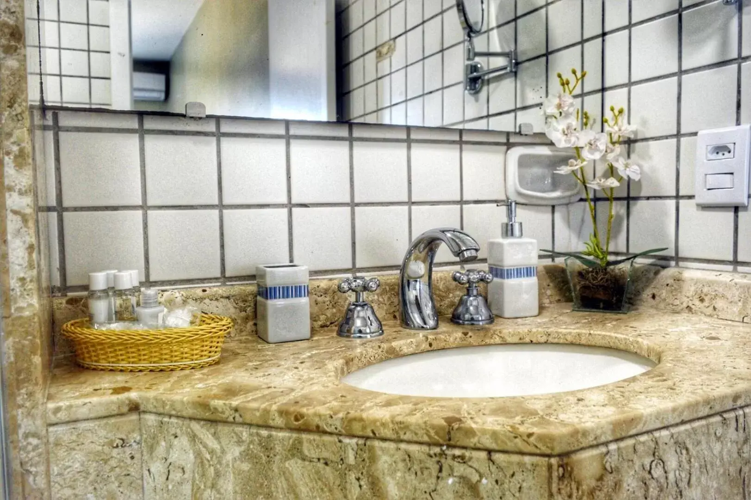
Judging by the image, how wide do you think the wall-mounted soap dish located at column 539, row 176 is? Tell me briefly. roughly 0.15m
Judging by the image, how wide do you think the small toiletry bottle located at column 513, row 271 is? Tell me briefly. roughly 0.07m
Judging by the image, how wide do you think the clear plastic bottle located at column 98, row 301 is? Tell me briefly. roughly 0.03m
Judging by the image, how wide do you think the white toiletry container located at column 282, row 302 is? Tell me briefly. roughly 0.08m
Tell me the distance between the camera and the wall-mounted soap dish located at column 539, row 176. Tell me briefly. I'd say 1.67m.
Which object has the greater depth, the yellow wicker basket located at column 148, row 346 or the bathroom sink located at column 499, row 371? Tell me briefly. The bathroom sink is the more distant one.
In the actual world, the yellow wicker basket located at column 148, row 346 is how far from the bathroom sink located at column 499, row 371? Tell me briefly. 0.54m or so.
